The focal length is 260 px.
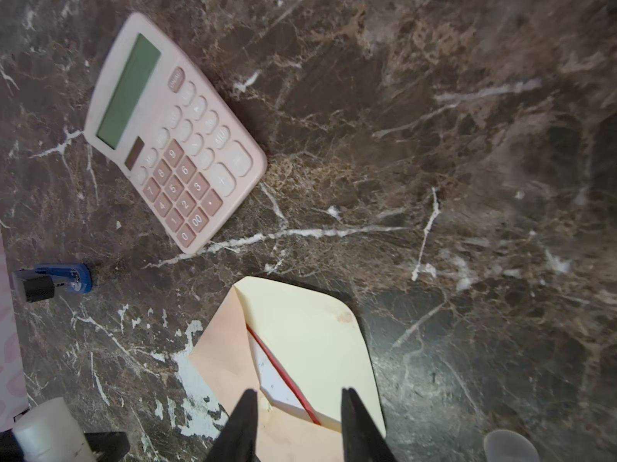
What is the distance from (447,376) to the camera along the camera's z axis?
0.551ft

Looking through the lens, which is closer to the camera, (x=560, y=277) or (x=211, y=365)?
(x=560, y=277)

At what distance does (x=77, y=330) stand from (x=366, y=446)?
476 millimetres

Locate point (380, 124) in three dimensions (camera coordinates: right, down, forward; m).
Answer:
(0.045, -0.063, 0.166)

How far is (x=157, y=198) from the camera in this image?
22.9cm

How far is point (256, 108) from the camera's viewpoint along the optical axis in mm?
201

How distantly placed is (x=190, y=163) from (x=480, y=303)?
0.223m

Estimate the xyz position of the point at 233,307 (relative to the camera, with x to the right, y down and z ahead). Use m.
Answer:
(-0.066, 0.063, 0.223)

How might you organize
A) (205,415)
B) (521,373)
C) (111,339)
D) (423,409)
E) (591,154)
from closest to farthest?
(591,154) → (521,373) → (423,409) → (205,415) → (111,339)

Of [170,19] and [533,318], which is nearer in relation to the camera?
[533,318]

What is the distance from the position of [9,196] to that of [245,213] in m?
0.491

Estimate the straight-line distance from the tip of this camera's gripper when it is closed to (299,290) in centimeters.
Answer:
10.8

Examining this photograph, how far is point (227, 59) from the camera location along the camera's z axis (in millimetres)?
206

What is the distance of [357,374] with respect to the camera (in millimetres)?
191

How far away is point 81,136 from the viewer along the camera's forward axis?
0.305 meters

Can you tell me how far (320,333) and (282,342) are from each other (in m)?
0.038

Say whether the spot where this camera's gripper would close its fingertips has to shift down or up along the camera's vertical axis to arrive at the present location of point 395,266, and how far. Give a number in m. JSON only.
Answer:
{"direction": "up", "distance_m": 0.029}

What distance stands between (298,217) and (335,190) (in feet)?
0.115

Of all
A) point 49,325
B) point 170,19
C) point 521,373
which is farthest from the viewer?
point 49,325

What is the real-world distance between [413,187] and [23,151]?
1.783 feet

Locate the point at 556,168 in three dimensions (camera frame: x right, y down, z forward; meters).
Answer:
(0.124, -0.029, 0.136)

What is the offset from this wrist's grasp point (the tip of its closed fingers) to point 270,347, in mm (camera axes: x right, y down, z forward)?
(-28, 43, 128)

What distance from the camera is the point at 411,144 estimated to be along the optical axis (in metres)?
0.160

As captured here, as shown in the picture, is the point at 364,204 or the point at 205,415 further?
the point at 205,415

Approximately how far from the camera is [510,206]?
0.475ft

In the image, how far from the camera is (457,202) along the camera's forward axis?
15.4cm

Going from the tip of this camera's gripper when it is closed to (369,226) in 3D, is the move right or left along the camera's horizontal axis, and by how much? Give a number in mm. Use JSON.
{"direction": "right", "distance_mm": 46}
